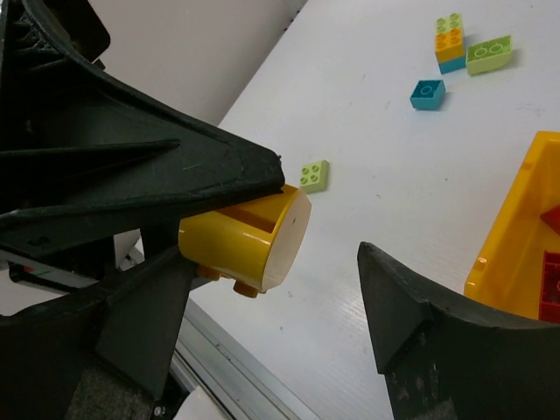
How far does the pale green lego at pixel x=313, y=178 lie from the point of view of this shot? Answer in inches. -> 18.3 inches
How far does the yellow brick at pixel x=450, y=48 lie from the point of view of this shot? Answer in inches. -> 16.8 inches
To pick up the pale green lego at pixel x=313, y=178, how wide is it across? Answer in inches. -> 1.4 inches
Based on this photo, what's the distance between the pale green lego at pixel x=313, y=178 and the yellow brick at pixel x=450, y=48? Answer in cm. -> 23.6 centimeters
